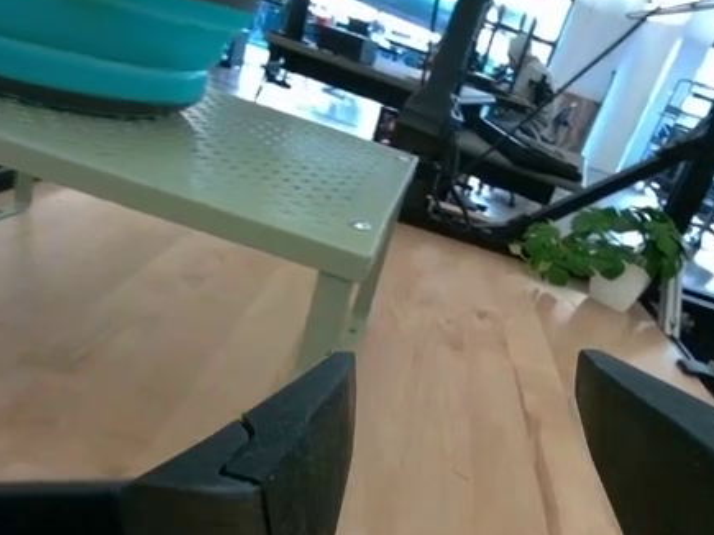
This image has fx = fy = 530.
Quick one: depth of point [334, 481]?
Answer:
3.5 in.
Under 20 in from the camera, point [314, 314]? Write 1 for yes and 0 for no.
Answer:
1
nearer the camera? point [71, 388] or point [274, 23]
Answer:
Point [71, 388].
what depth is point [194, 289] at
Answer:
17.6 in.
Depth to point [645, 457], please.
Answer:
2.9 in.
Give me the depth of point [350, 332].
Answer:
17.5 in.
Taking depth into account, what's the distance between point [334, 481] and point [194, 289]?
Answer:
15.1 in.
